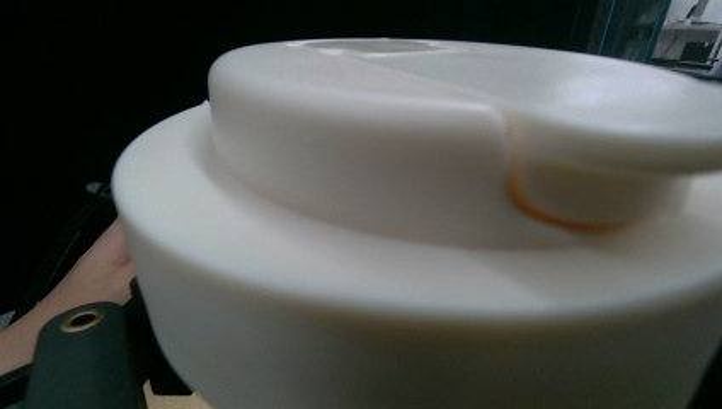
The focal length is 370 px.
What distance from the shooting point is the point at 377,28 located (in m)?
1.20

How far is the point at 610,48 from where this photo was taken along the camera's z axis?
1434 mm

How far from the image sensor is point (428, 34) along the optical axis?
4.439 feet

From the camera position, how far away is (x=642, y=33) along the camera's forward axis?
1545mm

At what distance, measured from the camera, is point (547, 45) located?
4.213ft

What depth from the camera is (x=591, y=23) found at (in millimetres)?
1220

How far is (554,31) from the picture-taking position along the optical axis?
125.8 centimetres

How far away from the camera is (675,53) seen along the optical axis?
165.77 inches
